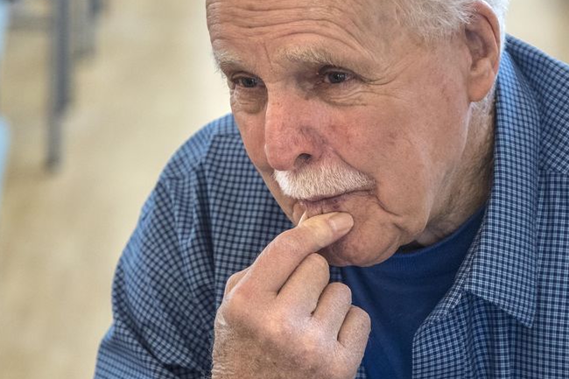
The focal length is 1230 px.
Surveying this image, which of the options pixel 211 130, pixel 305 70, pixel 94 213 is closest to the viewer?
pixel 305 70

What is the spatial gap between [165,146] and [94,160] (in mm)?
208

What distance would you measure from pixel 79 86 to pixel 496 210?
9.52 feet

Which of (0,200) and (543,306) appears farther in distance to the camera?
(0,200)

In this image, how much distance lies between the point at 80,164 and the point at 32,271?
1.86 ft

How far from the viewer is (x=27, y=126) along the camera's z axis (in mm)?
3636

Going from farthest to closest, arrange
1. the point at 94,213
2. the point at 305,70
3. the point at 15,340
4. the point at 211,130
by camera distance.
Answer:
1. the point at 94,213
2. the point at 15,340
3. the point at 211,130
4. the point at 305,70

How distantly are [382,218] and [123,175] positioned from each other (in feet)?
7.58

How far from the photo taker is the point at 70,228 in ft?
10.3

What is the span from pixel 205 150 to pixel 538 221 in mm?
357

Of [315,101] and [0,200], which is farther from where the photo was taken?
[0,200]

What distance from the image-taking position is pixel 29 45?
4.19 meters

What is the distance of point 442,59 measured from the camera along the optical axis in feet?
3.64

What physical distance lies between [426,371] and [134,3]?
3598 mm

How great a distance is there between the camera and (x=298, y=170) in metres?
1.11

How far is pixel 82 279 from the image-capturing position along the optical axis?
2911 mm

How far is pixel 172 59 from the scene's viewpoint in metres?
4.16

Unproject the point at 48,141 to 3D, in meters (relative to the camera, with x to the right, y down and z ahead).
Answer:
(-0.65, -0.13, 3.41)

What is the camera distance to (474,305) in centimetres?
120

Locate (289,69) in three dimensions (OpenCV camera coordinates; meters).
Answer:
(0.00, -0.11, 1.10)

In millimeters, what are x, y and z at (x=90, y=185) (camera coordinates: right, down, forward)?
(-523, -10, 3340)

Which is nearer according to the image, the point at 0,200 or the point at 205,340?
the point at 205,340

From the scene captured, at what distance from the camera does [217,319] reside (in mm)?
1122
